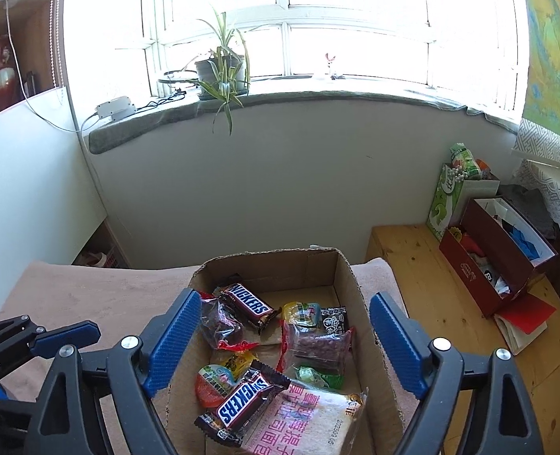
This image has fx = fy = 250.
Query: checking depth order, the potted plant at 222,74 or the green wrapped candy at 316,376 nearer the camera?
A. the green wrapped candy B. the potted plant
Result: A
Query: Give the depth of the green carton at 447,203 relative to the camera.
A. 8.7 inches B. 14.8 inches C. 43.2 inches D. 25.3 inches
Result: D
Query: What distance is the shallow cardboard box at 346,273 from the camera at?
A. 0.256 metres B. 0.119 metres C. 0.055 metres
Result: A
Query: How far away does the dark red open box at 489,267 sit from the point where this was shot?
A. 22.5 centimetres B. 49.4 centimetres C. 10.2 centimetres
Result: B
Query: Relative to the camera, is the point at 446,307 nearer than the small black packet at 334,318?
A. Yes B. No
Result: B
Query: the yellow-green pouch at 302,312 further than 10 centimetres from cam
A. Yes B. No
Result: A
